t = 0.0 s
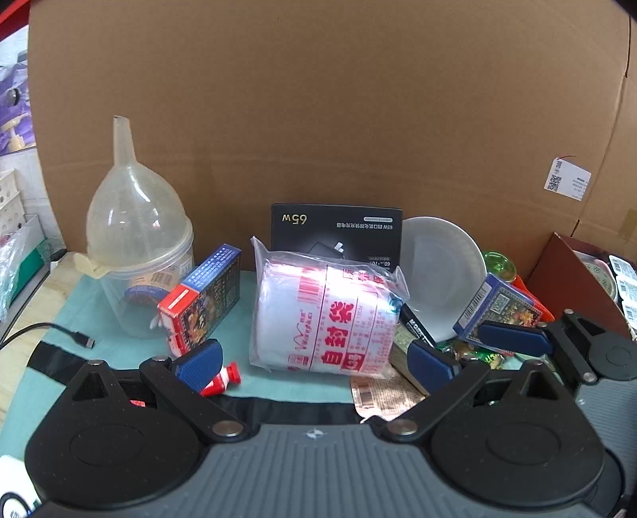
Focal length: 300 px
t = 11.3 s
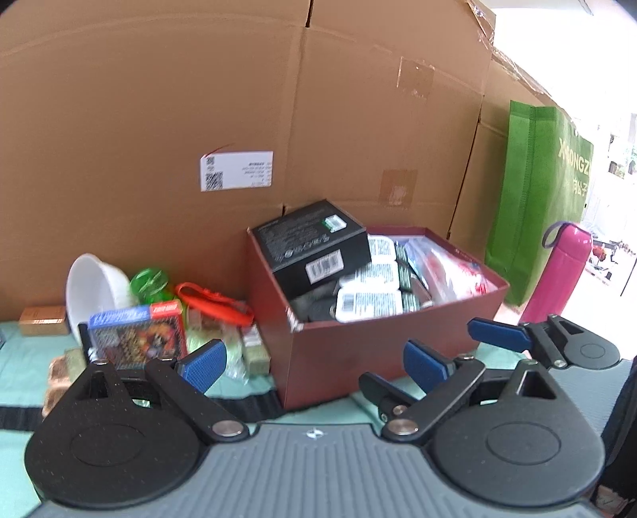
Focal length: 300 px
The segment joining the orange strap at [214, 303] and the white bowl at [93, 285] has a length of 0.150 metres.
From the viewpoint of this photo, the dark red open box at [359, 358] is 0.249 metres away.
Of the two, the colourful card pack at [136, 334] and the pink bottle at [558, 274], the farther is the pink bottle.
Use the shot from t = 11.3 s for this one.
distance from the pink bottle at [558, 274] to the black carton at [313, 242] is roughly 0.362 metres
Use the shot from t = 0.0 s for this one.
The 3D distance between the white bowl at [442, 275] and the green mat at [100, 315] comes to 0.330 metres.
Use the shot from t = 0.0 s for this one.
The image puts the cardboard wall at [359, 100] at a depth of 0.207 metres.
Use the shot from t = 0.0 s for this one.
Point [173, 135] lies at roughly 0.220 metres from the camera.
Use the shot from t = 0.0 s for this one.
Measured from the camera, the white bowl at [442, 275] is 0.262 metres away.
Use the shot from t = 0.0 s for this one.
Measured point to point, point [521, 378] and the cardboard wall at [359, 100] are 0.219 metres apart.
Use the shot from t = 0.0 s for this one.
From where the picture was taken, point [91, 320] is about 0.218 metres away.
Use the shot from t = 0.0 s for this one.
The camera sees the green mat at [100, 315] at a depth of 0.225 metres.
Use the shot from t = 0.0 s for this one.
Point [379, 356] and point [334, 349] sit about 0.033 metres from each other.
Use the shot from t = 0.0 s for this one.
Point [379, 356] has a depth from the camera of 0.195 metres.
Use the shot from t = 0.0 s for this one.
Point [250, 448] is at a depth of 0.053 metres.
